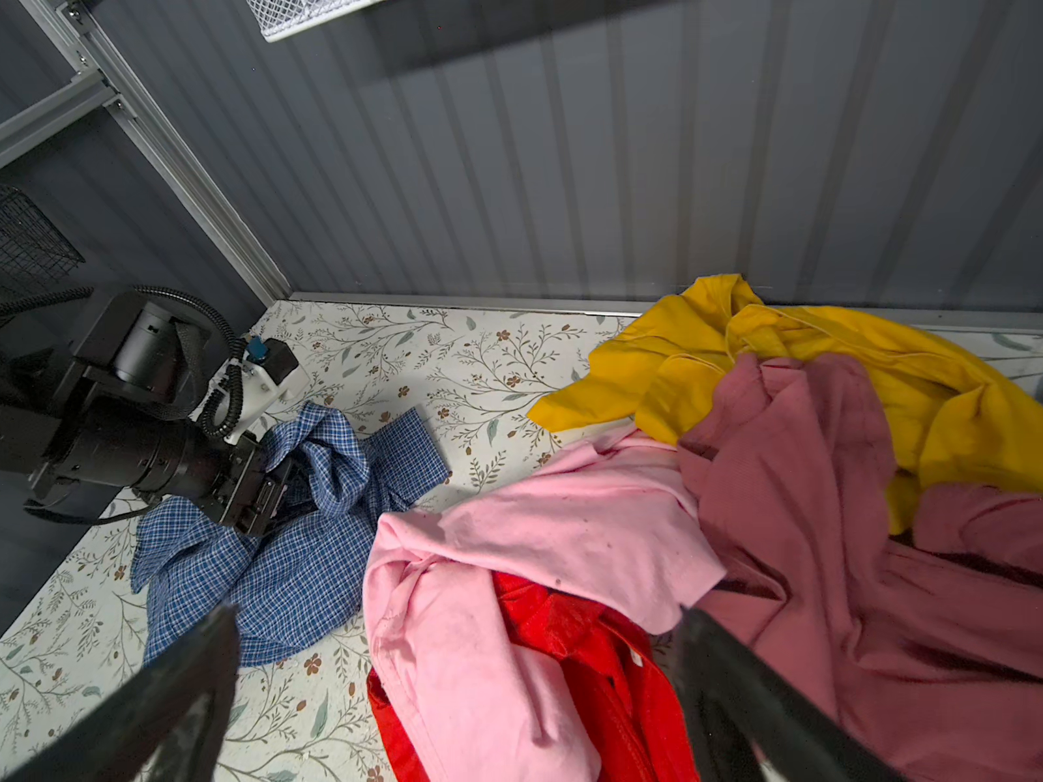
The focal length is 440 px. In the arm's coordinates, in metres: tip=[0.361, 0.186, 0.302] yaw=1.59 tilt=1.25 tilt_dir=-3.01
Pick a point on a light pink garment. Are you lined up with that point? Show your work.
Light pink garment: at (591, 528)
Where the gripper would land, going straight down: (582, 752)
Gap right in the picture: about 0.030 m
Gap up in the picture: about 0.108 m
Picture right, in the arm's axes = (cos(yaw), sin(yaw)) = (cos(1.59), sin(1.59)) = (-0.019, 1.000)
Picture up, in the arm's axes = (-sin(yaw), cos(yaw)) = (-1.000, -0.019)
Move = gap right * picture right + gap up * picture up = 0.030 * (-0.019, 1.000) + 0.108 * (-1.000, -0.019) = (-0.109, 0.028) m
Goal = tip + move = (0.361, 0.186) + (-0.109, 0.028) = (0.252, 0.214) m
Length of the move = sqrt((-0.109)^2 + 0.028^2) = 0.113 m
Lined up (within 0.02 m)? 0.113 >= 0.02, so no
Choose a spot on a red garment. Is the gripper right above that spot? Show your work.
Red garment: at (621, 691)
Where the gripper would land, going straight down: (582, 752)
Gap right in the picture: about 0.027 m
Gap up in the picture: about 0.030 m
Picture right, in the arm's axes = (cos(yaw), sin(yaw)) = (cos(1.59), sin(1.59)) = (-0.019, 1.000)
Picture up, in the arm's axes = (-sin(yaw), cos(yaw)) = (-1.000, -0.019)
Move = gap right * picture right + gap up * picture up = 0.027 * (-0.019, 1.000) + 0.030 * (-1.000, -0.019) = (-0.031, 0.026) m
Goal = tip + move = (0.361, 0.186) + (-0.031, 0.026) = (0.330, 0.212) m
Length of the move = sqrt((-0.031)^2 + 0.026^2) = 0.040 m
Lined up (within 0.02 m)? 0.040 >= 0.02, so no
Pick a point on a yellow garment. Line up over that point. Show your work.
Yellow garment: at (973, 433)
Where the gripper would land, going straight down: (582, 752)
Gap right in the picture: about 0.269 m
Gap up in the picture: about 0.137 m
Picture right, in the arm's axes = (cos(yaw), sin(yaw)) = (cos(1.59), sin(1.59)) = (-0.019, 1.000)
Picture up, in the arm's axes = (-sin(yaw), cos(yaw)) = (-1.000, -0.019)
Move = gap right * picture right + gap up * picture up = 0.269 * (-0.019, 1.000) + 0.137 * (-1.000, -0.019) = (-0.142, 0.266) m
Goal = tip + move = (0.361, 0.186) + (-0.142, 0.266) = (0.219, 0.452) m
Length of the move = sqrt((-0.142)^2 + 0.266^2) = 0.302 m
Already lined up (within 0.02 m)? 0.302 >= 0.02, so no
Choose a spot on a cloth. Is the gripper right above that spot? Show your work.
Cloth: at (291, 577)
Where the gripper would land, going straight down: (582, 752)
Gap right in the picture: about -0.224 m
Gap up in the picture: about 0.119 m
Picture right, in the arm's axes = (cos(yaw), sin(yaw)) = (cos(1.59), sin(1.59)) = (-0.019, 1.000)
Picture up, in the arm's axes = (-sin(yaw), cos(yaw)) = (-1.000, -0.019)
Move = gap right * picture right + gap up * picture up = -0.224 * (-0.019, 1.000) + 0.119 * (-1.000, -0.019) = (-0.115, -0.226) m
Goal = tip + move = (0.361, 0.186) + (-0.115, -0.226) = (0.246, -0.040) m
Length of the move = sqrt((-0.115)^2 + (-0.226)^2) = 0.254 m
Lined up (within 0.02 m)? 0.254 >= 0.02, so no
